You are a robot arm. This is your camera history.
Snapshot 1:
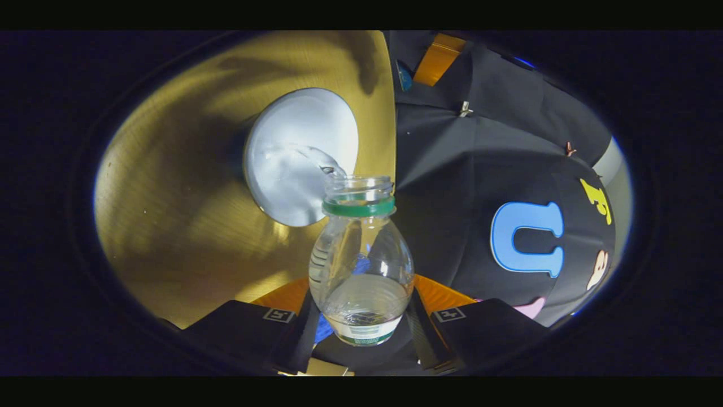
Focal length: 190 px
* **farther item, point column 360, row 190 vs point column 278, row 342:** Point column 360, row 190
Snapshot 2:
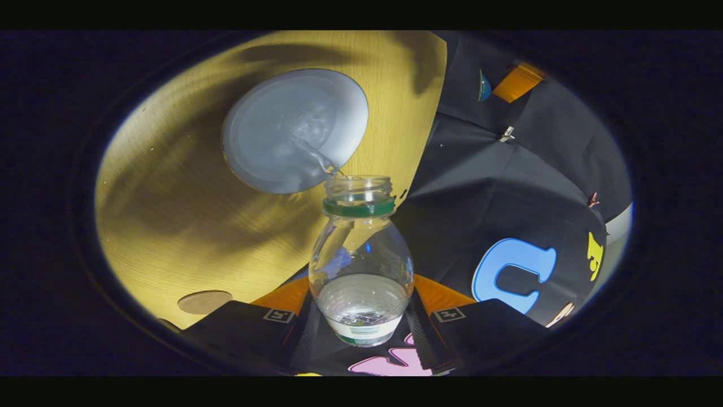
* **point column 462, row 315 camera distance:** 6.8 cm
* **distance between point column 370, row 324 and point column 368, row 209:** 7.4 cm
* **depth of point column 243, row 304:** 7.5 cm
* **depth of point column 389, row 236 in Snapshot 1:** 9.4 cm
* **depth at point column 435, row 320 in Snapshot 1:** 6.9 cm
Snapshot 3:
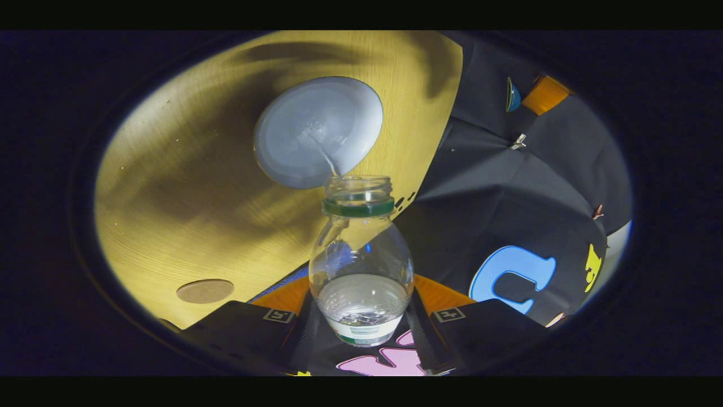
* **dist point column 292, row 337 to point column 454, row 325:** 7.2 cm
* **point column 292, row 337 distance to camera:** 6.2 cm
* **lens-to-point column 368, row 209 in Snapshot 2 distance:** 8.5 cm
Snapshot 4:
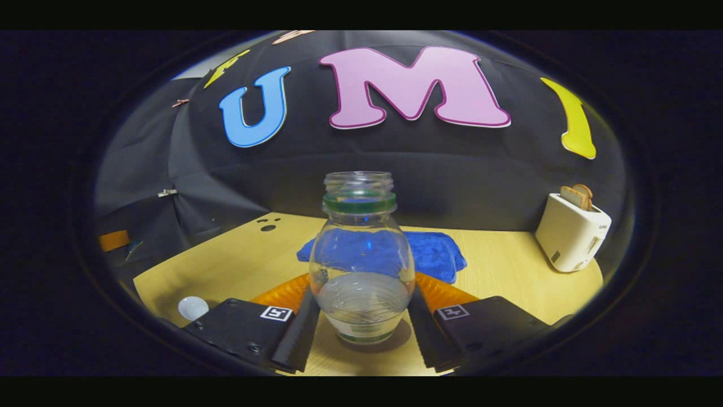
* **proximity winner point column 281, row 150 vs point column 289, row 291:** Point column 289, row 291
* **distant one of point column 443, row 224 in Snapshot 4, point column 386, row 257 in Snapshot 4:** Point column 443, row 224 in Snapshot 4
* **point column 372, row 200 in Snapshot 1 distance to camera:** 8.6 cm
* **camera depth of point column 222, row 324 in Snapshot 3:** 5.4 cm
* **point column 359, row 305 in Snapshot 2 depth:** 9.1 cm
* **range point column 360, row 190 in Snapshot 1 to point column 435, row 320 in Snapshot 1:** 7.8 cm
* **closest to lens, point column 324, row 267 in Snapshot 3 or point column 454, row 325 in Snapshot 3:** Point column 454, row 325 in Snapshot 3
